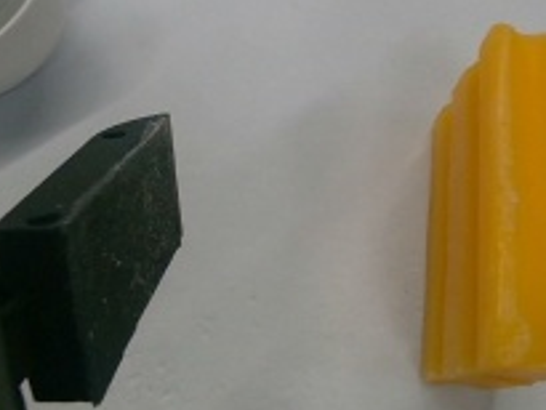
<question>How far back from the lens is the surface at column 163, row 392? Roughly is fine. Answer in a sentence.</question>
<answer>I'd estimate 199mm.</answer>
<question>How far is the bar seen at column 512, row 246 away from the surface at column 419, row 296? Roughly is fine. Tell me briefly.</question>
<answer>Estimated: 68mm.</answer>
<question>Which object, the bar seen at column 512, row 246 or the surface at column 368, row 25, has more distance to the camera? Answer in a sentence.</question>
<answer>My answer is the surface at column 368, row 25.</answer>
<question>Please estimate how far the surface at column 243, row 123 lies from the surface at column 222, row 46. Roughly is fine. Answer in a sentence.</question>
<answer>I get 38mm.</answer>
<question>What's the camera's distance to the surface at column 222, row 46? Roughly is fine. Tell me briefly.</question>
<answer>Roughly 247mm.</answer>
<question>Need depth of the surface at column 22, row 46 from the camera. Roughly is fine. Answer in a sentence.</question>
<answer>I'd say 199mm.</answer>
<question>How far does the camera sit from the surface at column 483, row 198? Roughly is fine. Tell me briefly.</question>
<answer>159mm or so.</answer>
